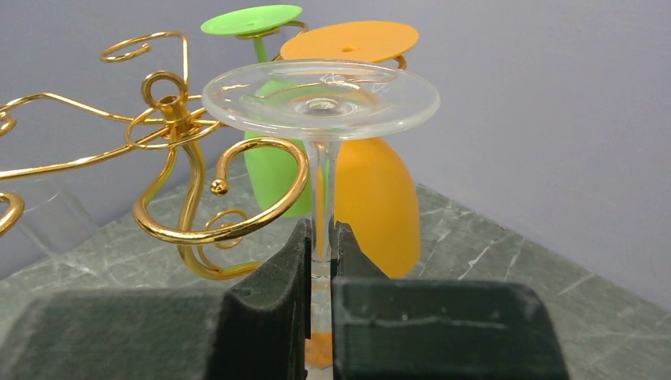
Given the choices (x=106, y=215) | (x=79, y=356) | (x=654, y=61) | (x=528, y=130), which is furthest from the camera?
(x=106, y=215)

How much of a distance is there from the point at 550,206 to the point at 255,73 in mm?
462

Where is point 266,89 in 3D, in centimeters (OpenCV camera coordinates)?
(-2.4, -3.1, 10.9)

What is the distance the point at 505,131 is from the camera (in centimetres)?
45.0

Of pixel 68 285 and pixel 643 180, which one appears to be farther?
pixel 68 285

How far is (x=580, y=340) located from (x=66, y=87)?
75.9 centimetres

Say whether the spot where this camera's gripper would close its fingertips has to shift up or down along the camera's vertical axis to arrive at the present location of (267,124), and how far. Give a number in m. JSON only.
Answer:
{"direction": "up", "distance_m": 0.036}

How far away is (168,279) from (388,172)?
42.0cm

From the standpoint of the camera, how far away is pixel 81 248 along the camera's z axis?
366 mm

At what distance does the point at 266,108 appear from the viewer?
100mm

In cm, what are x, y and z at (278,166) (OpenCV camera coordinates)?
(-5.3, -1.8, 28.7)

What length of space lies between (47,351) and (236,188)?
63.4cm

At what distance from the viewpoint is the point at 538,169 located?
1.451 feet

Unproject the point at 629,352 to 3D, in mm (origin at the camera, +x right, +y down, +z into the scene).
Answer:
(317, 181, 374)

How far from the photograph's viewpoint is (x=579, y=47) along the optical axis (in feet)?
1.124

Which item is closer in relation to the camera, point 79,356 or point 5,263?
point 79,356

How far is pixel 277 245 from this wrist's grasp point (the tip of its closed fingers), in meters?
0.398

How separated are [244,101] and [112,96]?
0.569 m

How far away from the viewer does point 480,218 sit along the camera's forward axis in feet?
1.768

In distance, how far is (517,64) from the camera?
39.6cm

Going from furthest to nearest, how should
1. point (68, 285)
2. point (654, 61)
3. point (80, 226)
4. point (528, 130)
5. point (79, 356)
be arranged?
point (68, 285) > point (528, 130) > point (80, 226) > point (654, 61) > point (79, 356)

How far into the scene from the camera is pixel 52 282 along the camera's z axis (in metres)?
0.510

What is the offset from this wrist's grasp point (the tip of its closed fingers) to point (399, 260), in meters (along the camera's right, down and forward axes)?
(0.046, 0.033, 0.094)

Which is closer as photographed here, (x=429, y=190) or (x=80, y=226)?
(x=80, y=226)

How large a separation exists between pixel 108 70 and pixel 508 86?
57.9cm

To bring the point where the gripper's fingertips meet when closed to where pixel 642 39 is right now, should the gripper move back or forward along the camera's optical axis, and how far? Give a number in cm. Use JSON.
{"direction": "forward", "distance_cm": 15.6}

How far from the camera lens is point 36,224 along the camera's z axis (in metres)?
0.327
